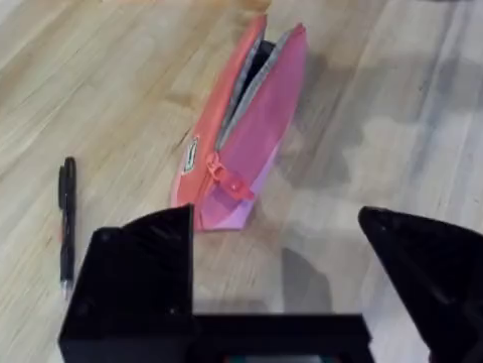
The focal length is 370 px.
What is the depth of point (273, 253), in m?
0.36
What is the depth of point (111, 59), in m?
0.44
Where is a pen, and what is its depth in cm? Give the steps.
Pixel: (68, 169)
Edges: (67, 157), (67, 298)
Size in the image = 298 − 157 = 141 px
Real size ≈ 13.8 cm
Depth = focal length × real size ÷ size in the image = 370 × 13.8 ÷ 141 = 36.2 cm
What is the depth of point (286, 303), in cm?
34.2
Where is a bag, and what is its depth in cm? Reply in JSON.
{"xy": [248, 115], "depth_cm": 31.5}
